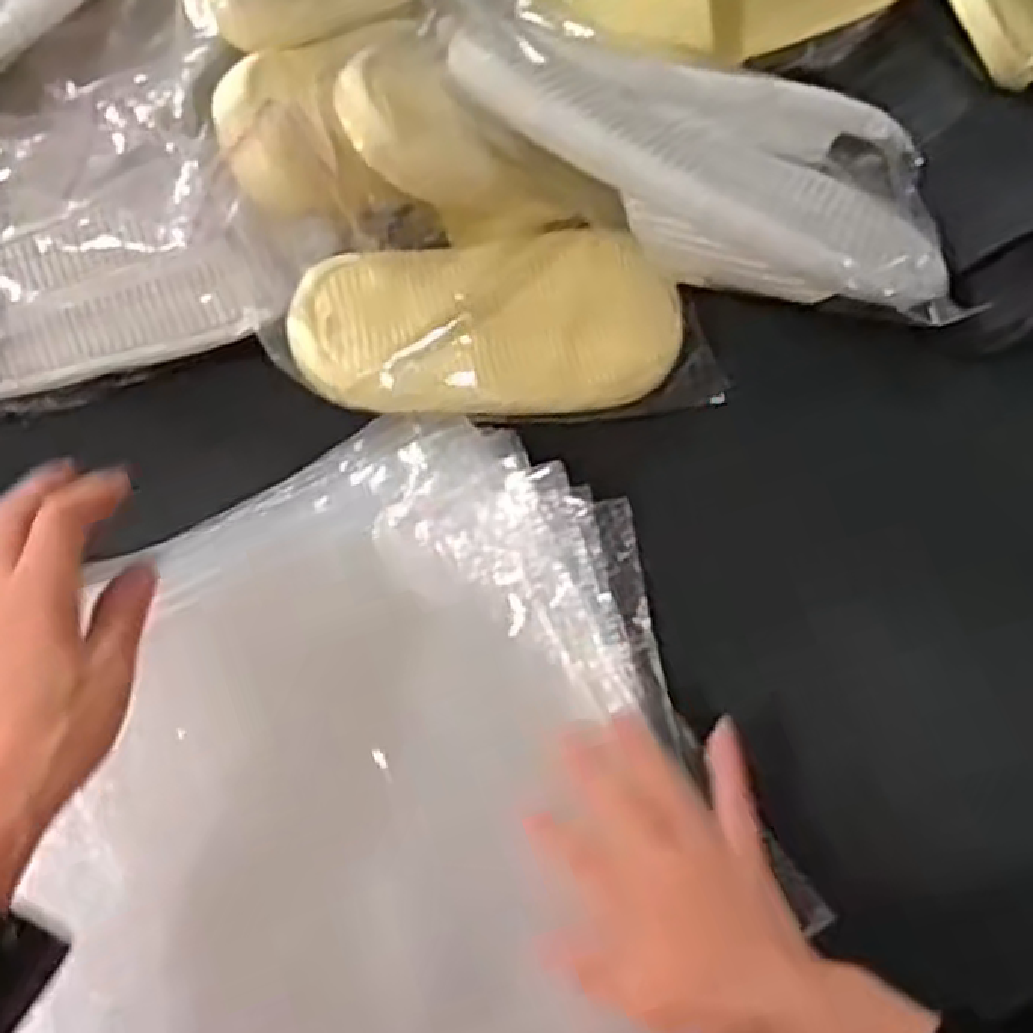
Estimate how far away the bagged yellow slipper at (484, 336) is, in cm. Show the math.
Edges: (289, 354), (683, 311)
Real size across the view ≈ 22.8 cm
Apparent size = √((683 - 289)² + (354 - 311)²) = 396 px
Focal length ≈ 1110 px
Distance from the camera = focal length · real size / apparent size = 1110 · 22.8 / 396 = 63.9 cm
